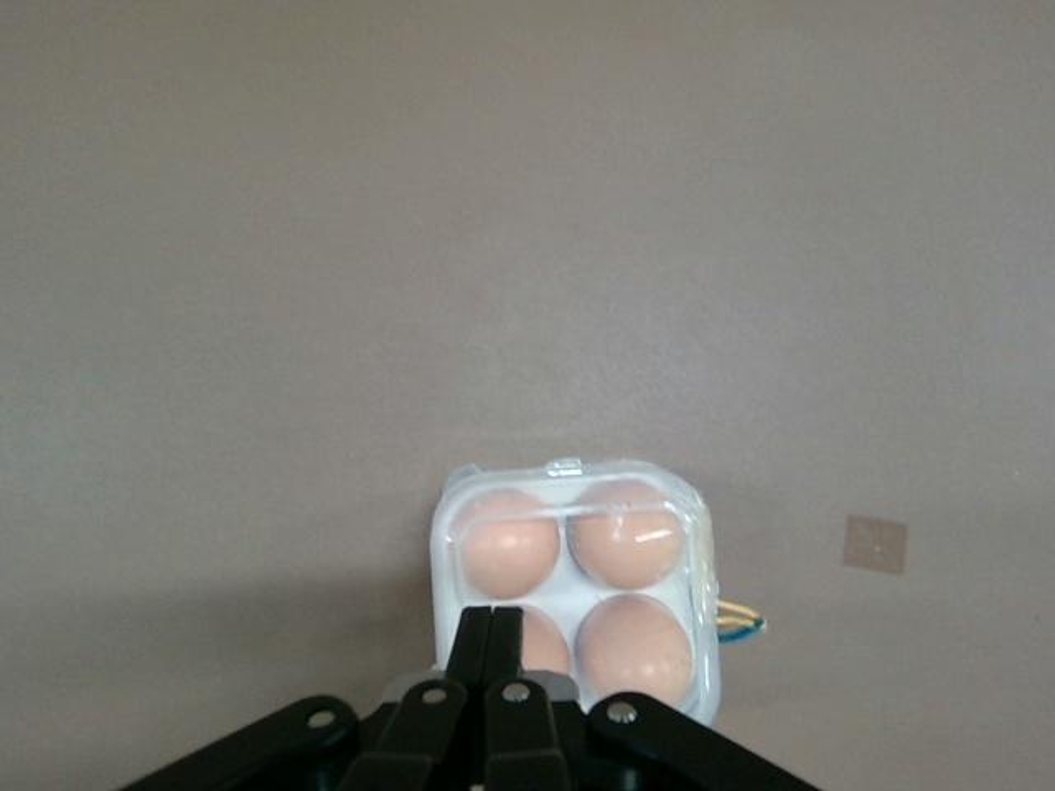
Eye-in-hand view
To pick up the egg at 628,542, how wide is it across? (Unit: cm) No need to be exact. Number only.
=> 4
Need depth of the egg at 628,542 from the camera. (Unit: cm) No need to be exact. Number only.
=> 23
